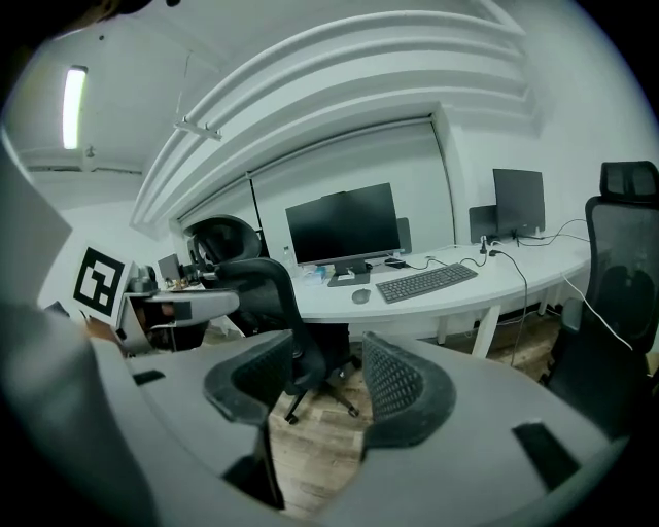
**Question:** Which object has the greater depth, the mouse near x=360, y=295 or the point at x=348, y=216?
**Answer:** The point at x=348, y=216, by depth.

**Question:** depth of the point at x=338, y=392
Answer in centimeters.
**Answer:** I'd estimate 84.3 cm.

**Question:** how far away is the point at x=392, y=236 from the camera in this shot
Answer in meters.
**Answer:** It's about 0.673 m away.

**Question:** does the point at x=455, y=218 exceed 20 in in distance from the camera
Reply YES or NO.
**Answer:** YES

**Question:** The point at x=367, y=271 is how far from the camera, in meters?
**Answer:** 0.833 m.

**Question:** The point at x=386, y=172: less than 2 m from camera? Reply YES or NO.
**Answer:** YES

